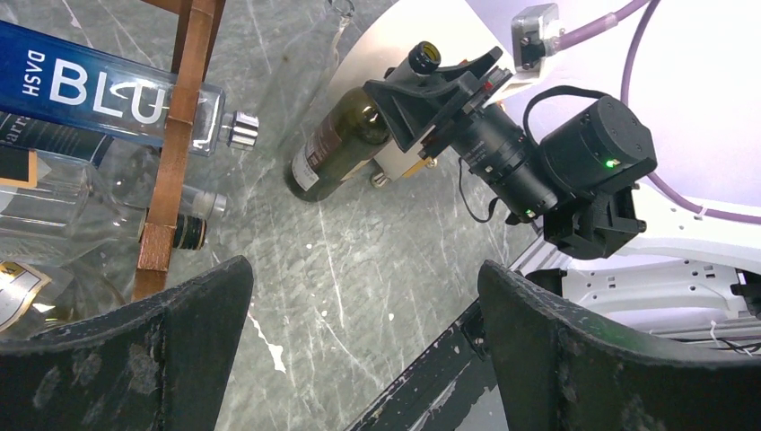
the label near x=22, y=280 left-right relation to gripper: left
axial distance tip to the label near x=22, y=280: 7.1 cm
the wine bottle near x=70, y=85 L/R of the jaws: left
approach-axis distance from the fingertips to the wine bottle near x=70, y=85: 16.4 cm
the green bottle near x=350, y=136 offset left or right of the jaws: left: 2.8 cm
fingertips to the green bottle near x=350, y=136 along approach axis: 25.7 cm
